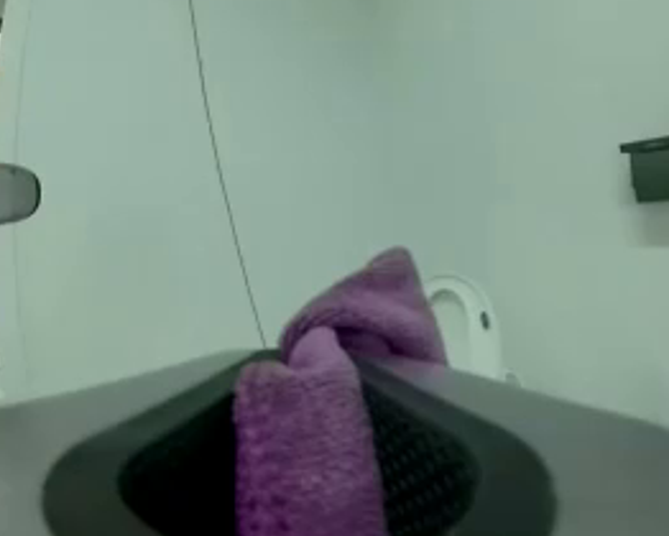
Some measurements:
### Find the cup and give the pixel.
I don't see any cup in this image.

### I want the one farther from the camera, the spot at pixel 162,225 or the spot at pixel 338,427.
The spot at pixel 162,225 is further away.

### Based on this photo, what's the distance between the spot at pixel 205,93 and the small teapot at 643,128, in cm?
No small teapot in view, so I can't say.

